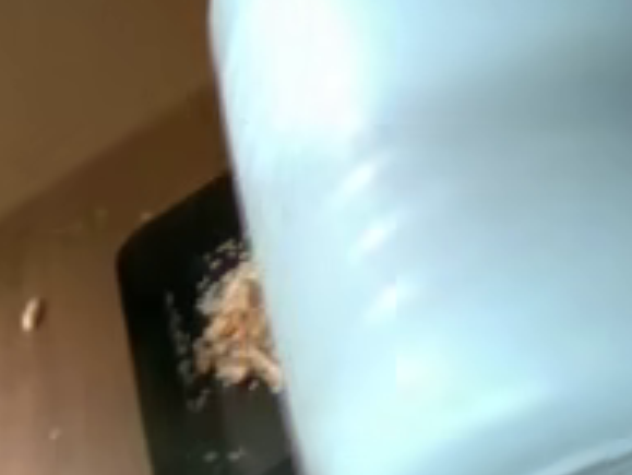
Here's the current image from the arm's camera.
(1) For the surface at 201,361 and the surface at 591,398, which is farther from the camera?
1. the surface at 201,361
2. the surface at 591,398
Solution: 1
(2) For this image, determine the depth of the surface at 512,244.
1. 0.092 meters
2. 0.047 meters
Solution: 1
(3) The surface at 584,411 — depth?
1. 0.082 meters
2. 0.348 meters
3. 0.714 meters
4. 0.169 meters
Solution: 1
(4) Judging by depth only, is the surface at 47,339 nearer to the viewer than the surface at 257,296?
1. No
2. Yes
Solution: 1
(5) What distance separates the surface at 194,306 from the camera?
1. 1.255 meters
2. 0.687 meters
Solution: 2
